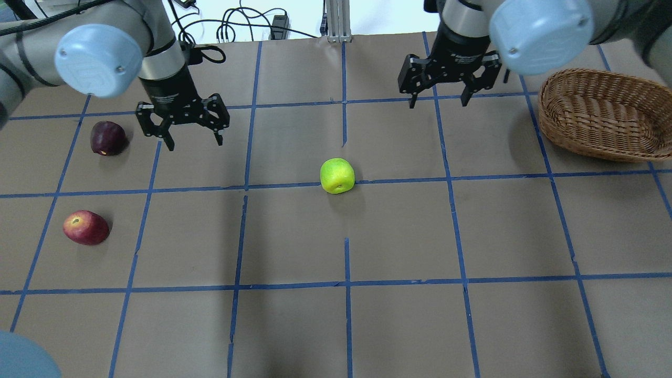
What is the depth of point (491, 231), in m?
0.816
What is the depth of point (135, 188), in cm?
90.8
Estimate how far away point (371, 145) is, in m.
0.921
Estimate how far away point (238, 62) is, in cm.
105.9
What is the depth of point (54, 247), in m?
0.862
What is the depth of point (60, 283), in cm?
82.2
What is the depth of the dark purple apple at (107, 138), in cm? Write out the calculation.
Edge pixels: (107, 122), (107, 155)
Physical span: about 8.2 cm
Span in pixels = 155 - 122 = 33 px
Focal length: about 370 px
Depth = focal length * physical span / span in pixels = 370 * 8.2 / 33 = 91.9 cm
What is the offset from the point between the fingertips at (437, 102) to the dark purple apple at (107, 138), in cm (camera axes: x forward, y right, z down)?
26.3, -74.2, 2.7
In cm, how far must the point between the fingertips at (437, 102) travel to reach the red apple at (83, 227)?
78.4
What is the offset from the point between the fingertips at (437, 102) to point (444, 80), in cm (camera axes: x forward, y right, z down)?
-6.8, -0.6, -1.8
